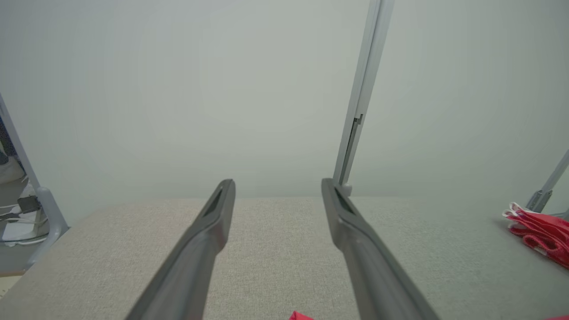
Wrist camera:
Query: Tell me the distance from the viewpoint to the surface at (250, 243). Spell it out.
Result: Thirty-five centimetres.
Query: Compute the depth of the surface at (458, 172) in camera coordinates. Spell it out.
Result: Seventy-nine centimetres.
Query: Say how far the surface at (186, 205) is from the surface at (250, 243). Spell it out.
Result: Eighteen centimetres.
Query: Which lies at the greater depth: the surface at (175, 306) or the surface at (218, 52)?
Result: The surface at (218, 52).
Query: Distance, the surface at (218, 52) to the surface at (175, 306)? Spell it out.
Result: Fifty-seven centimetres.
Query: Ranking the surface at (478, 254) and the surface at (57, 183) by distance from the camera, which comes out farther?
Result: The surface at (57, 183).
Query: I want to know how far the surface at (458, 172) is from the surface at (57, 183). Spell it out.
Result: One hundred thirty-two centimetres.
Query: distance from camera to the surface at (186, 205)? Spell it out.
Result: Forty-five centimetres.
